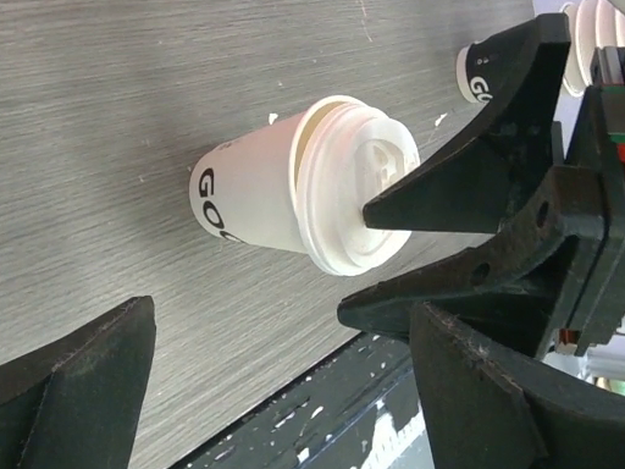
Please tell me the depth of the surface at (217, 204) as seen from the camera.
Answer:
Roughly 306 millimetres.
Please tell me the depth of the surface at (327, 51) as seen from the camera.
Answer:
Roughly 429 millimetres.
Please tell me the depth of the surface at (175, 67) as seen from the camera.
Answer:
Roughly 327 millimetres.
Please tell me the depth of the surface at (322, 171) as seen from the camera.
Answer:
Roughly 251 millimetres.
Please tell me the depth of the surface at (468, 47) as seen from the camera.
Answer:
Roughly 593 millimetres.
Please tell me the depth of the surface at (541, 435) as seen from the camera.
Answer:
Roughly 72 millimetres.
